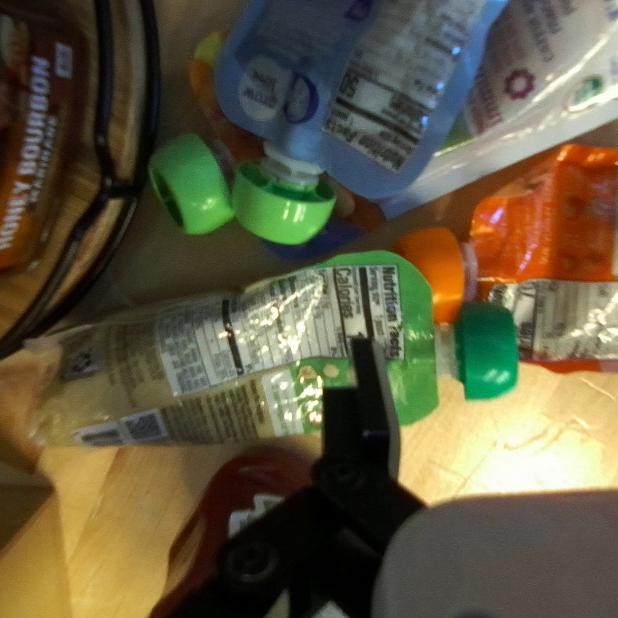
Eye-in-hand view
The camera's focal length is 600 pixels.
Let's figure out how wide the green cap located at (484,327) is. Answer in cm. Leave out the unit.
1.8
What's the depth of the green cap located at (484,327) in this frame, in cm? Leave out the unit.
18.6
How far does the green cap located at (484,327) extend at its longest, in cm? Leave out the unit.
3.0
